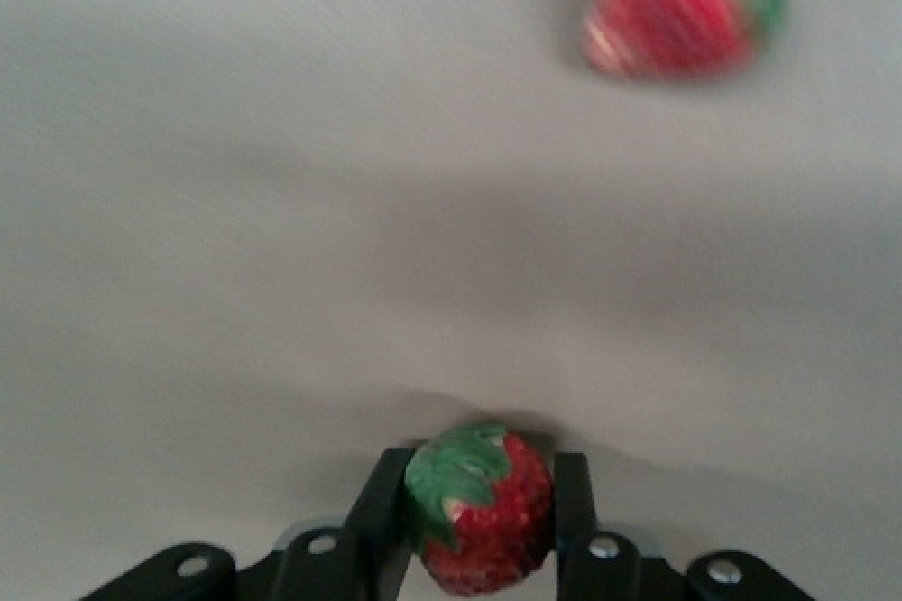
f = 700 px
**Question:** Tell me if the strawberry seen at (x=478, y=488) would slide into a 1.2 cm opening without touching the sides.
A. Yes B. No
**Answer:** B

